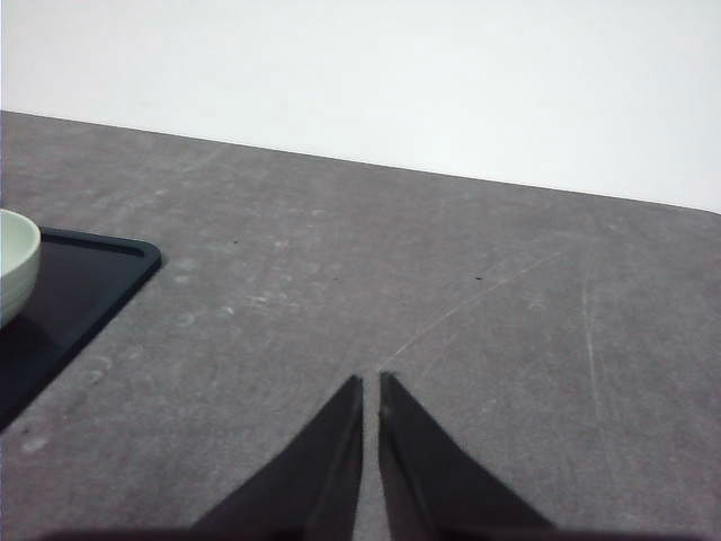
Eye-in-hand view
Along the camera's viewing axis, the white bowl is 32.8cm out.
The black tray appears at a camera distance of 38.1cm.
